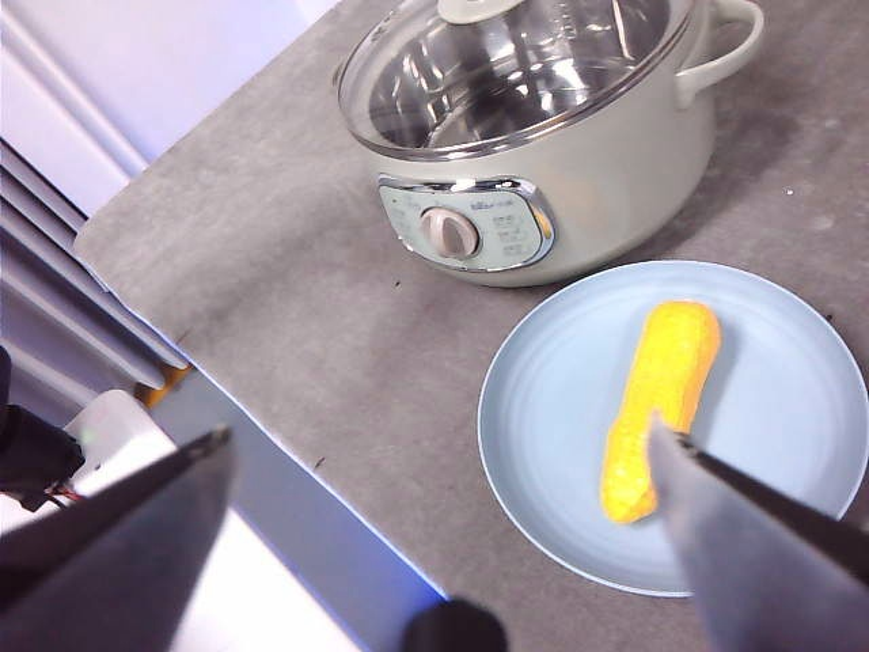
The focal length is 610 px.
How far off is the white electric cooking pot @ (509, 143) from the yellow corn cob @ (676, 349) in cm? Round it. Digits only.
14
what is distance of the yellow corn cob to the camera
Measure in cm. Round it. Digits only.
33
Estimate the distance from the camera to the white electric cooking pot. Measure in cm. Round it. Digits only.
33
